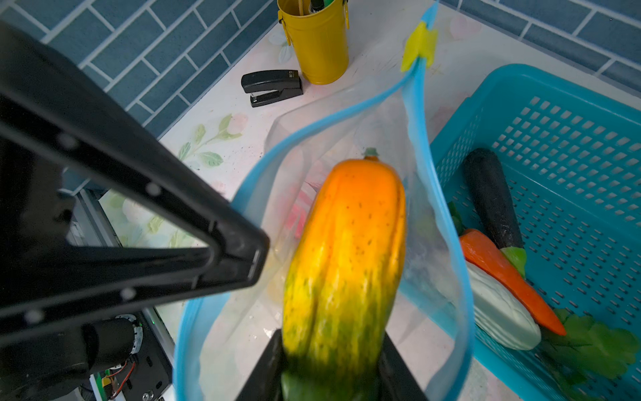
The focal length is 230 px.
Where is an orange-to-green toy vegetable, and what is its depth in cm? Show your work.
Location: (346, 250)
Edge pixels: (289, 268), (396, 292)
Span in the image = sqrt((396 - 289)**2 + (292 - 268)**2) = 110 px
True span ~ 3.5 cm
Distance = focal length * true span / span in the image = 230 * 3.5 / 110 = 7.3 cm
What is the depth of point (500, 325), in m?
0.242
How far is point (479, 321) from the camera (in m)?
0.254
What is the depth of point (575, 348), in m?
0.250
